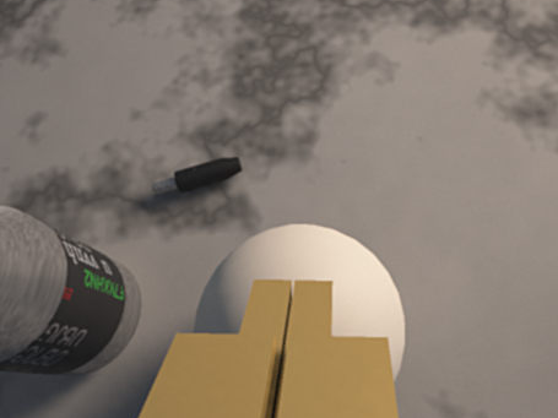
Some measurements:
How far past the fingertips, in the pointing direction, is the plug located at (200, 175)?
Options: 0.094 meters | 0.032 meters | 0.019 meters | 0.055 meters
0.094 meters
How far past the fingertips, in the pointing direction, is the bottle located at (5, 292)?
0.008 meters.
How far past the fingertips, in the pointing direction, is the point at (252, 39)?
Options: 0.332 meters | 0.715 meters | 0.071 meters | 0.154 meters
0.154 meters
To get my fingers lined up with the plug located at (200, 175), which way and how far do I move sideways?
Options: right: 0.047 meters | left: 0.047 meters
left: 0.047 meters
